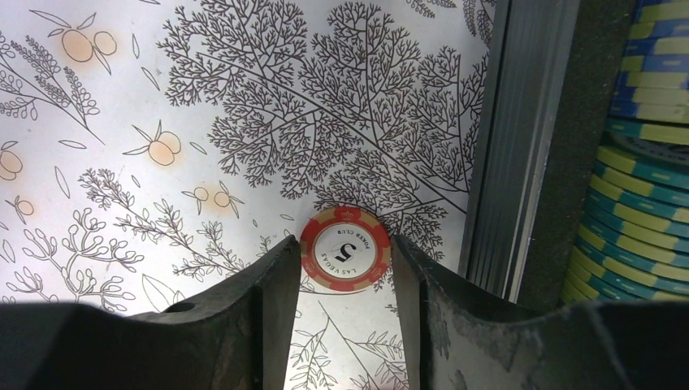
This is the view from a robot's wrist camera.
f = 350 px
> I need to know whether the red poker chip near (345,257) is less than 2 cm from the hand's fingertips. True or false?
true
